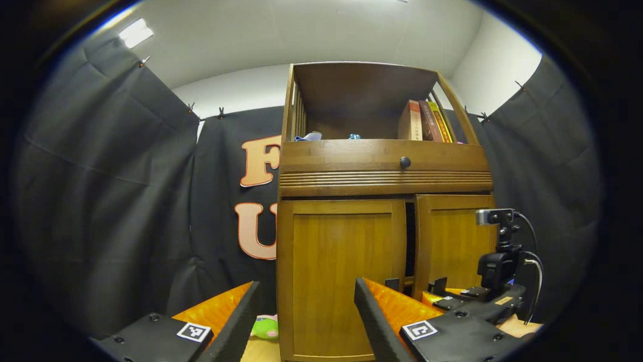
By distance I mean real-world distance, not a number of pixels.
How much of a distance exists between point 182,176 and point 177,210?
214 millimetres

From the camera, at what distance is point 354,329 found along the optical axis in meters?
0.31

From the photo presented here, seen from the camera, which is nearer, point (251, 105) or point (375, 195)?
point (375, 195)

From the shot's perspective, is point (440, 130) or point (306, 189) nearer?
point (306, 189)

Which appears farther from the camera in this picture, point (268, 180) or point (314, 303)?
point (268, 180)

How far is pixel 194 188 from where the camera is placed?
884mm

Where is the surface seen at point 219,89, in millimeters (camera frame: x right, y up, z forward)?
(-1210, 1309, 1913)

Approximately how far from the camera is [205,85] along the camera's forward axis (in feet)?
6.39

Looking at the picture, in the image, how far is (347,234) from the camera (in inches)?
15.18

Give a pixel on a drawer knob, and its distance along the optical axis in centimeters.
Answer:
(404, 162), 41.4 centimeters

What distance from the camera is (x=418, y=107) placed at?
26.21 inches

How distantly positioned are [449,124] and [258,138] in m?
0.95

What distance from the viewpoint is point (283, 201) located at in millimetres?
408

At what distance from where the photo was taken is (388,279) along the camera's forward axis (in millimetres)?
347

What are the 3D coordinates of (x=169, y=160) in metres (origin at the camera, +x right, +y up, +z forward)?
(-0.743, 0.134, 0.745)

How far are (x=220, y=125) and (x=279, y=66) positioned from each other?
147.5cm

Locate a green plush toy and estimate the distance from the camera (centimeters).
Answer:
(263, 327), 46.9 centimeters

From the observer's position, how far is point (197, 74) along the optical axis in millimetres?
1922

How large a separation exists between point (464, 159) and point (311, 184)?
0.41 metres

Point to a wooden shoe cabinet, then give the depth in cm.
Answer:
(342, 179), 41.9 cm
